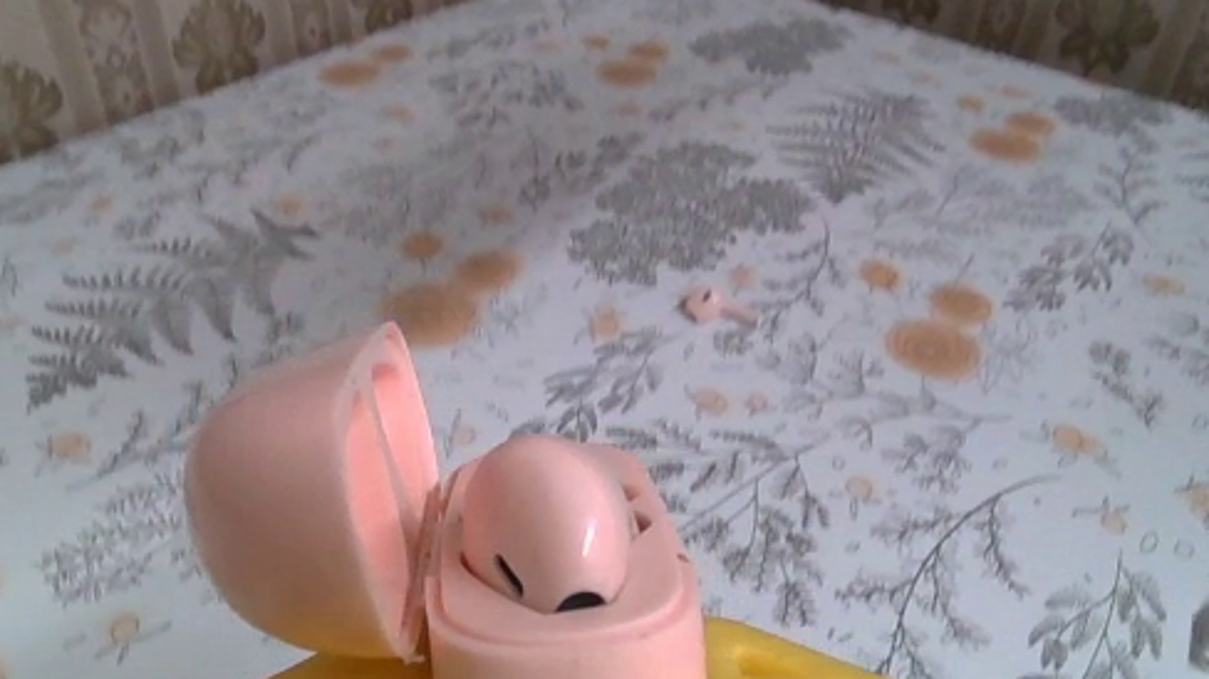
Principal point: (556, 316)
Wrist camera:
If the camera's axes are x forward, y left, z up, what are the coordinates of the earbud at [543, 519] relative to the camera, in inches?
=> (2.6, 0.0, -0.6)
